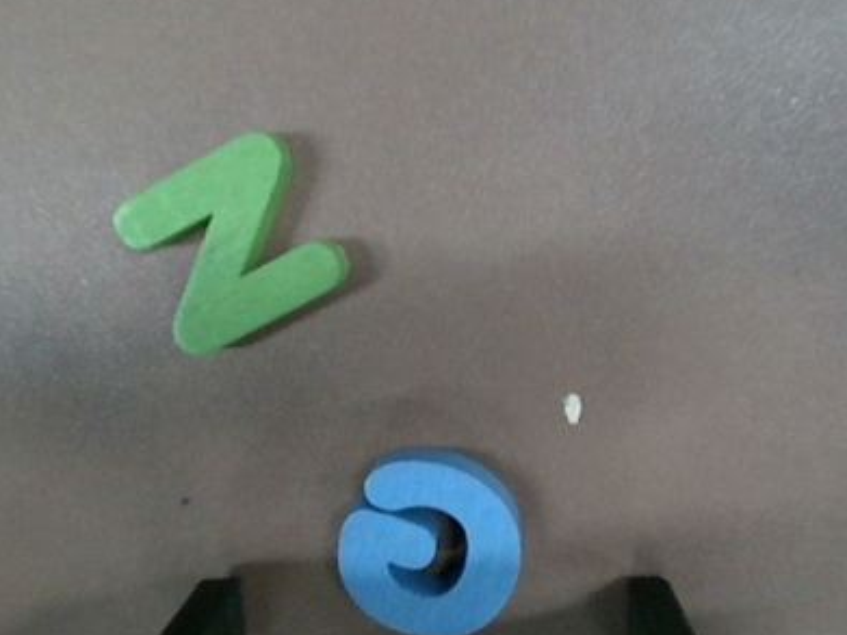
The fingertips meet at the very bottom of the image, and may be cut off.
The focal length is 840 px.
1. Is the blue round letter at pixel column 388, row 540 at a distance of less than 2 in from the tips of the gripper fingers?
Yep
